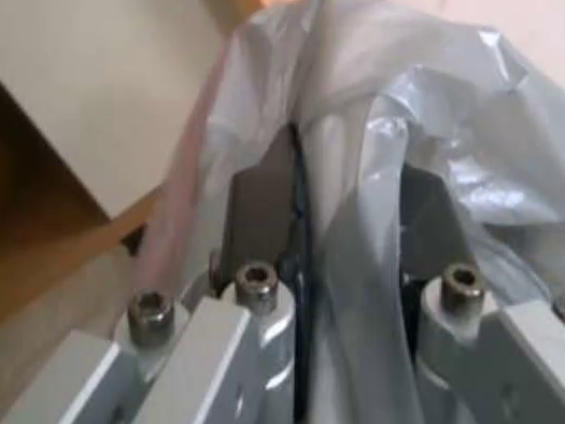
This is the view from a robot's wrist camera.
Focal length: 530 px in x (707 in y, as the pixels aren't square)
Prompt: Is the surface at (13, 349) further back in the scene than the surface at (461, 308)?
A) Yes
B) No
Response: A

Prompt: What's the depth of the surface at (386, 175) in this frame?
A) 358 mm
B) 115 mm
C) 203 mm
Response: B

Prompt: Which one is more in the foreground, the surface at (283, 50) or the surface at (99, 130)?
A) the surface at (283, 50)
B) the surface at (99, 130)
Response: A

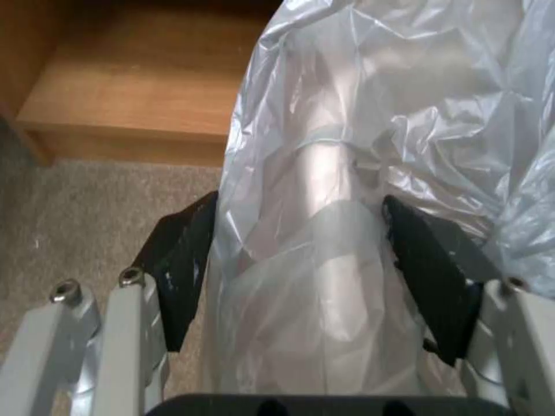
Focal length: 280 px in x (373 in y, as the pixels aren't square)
Prompt: What's the depth of the surface at (72, 114) in this frame?
A) 1414 mm
B) 173 mm
C) 348 mm
D) 702 mm
Response: C

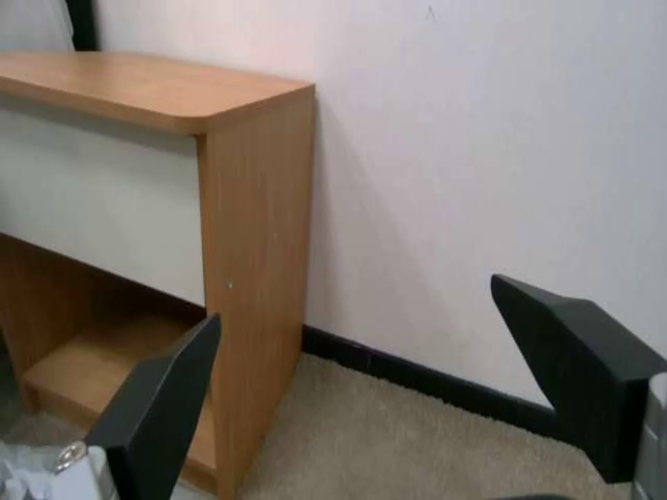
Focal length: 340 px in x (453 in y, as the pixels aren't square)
Prompt: What's the depth of the surface at (127, 414) in this frame?
A) 79 mm
B) 48 mm
Response: A

